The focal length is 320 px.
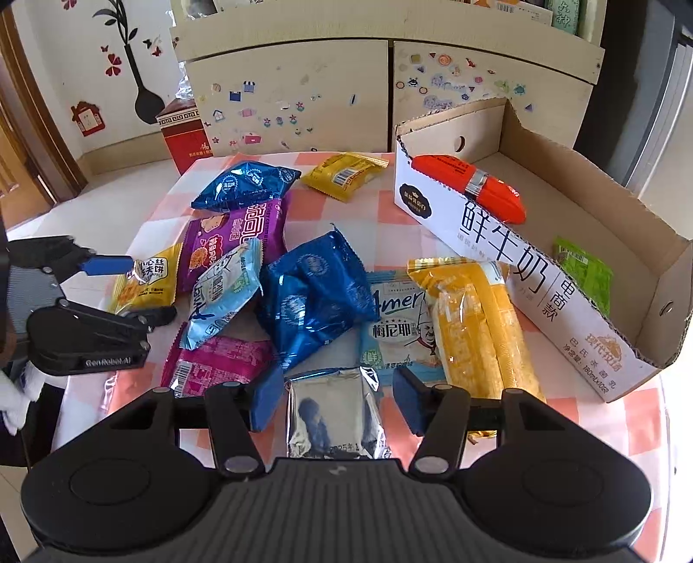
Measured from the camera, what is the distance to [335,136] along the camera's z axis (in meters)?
0.39

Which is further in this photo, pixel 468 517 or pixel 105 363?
pixel 105 363

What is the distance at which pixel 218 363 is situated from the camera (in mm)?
209

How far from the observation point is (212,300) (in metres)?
0.21

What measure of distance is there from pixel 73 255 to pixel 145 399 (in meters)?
0.20

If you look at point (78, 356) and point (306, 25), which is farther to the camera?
point (306, 25)

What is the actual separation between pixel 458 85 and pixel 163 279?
0.38 m

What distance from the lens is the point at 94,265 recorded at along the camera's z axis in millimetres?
212

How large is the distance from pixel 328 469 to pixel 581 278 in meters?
0.27

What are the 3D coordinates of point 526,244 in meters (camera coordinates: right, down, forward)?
(0.129, -0.036, 0.192)

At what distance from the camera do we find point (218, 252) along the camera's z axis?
9.96 inches

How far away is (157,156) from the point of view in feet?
3.24

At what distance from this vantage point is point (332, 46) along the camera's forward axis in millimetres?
288

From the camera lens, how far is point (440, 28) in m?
0.25

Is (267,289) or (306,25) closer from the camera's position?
(267,289)

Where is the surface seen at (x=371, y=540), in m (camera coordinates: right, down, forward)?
(0.005, 0.037, 0.038)

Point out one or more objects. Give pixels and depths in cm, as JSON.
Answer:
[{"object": "purple packet", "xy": [234, 238], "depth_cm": 25.6}, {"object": "silver foil packet", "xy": [334, 416], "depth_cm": 17.0}, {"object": "long yellow packet", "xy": [477, 329], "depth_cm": 17.4}, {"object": "orange packet", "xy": [470, 184], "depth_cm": 21.7}, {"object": "green packet", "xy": [585, 271], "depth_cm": 22.2}, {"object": "pink checked table", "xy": [390, 221], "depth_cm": 30.4}]

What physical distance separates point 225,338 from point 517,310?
9.00 inches
